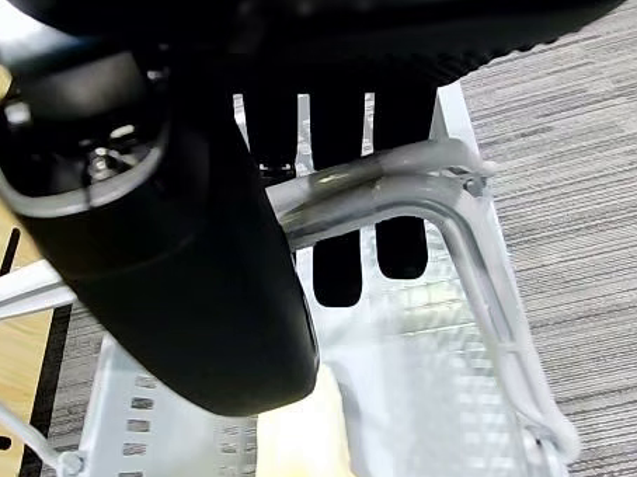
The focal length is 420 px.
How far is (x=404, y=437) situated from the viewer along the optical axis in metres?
0.327

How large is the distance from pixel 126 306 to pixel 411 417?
31.8cm

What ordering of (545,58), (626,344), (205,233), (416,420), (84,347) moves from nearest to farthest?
(205,233), (416,420), (626,344), (84,347), (545,58)

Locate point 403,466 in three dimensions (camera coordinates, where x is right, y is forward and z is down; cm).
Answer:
(6.1, 31.5, 16.5)

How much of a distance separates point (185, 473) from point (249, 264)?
29.8cm

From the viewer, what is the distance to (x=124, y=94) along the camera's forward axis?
0.054 m

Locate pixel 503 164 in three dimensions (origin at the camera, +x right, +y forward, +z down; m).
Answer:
(0.334, 0.776, -0.134)

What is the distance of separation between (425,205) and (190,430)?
0.957ft

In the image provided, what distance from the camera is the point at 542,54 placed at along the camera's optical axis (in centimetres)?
90.2

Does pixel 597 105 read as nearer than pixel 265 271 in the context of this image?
No

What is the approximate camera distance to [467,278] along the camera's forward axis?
0.103 meters

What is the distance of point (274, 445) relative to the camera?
0.317 meters

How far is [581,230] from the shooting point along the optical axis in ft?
2.220

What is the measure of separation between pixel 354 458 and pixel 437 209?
0.295 metres

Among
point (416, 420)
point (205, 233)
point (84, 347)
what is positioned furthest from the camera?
point (84, 347)

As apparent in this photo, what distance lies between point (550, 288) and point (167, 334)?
683 millimetres

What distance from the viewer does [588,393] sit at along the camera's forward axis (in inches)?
22.05

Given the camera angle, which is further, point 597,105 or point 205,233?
point 597,105

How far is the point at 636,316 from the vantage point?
595 mm

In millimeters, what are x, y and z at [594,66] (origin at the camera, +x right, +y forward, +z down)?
(547, 851, -342)

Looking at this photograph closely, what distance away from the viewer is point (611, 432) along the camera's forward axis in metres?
0.533

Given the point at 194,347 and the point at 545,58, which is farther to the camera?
the point at 545,58

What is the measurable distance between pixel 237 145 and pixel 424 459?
31.3 centimetres
